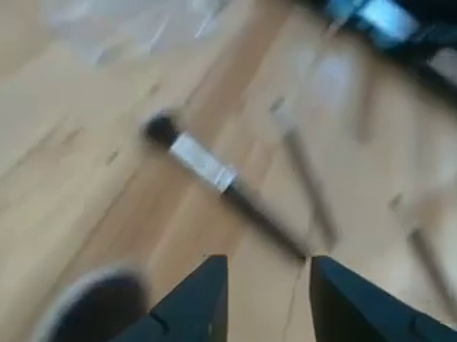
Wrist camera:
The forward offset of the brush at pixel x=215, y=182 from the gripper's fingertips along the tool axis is 20cm.
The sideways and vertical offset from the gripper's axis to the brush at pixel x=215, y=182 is 2cm left and 4cm down.
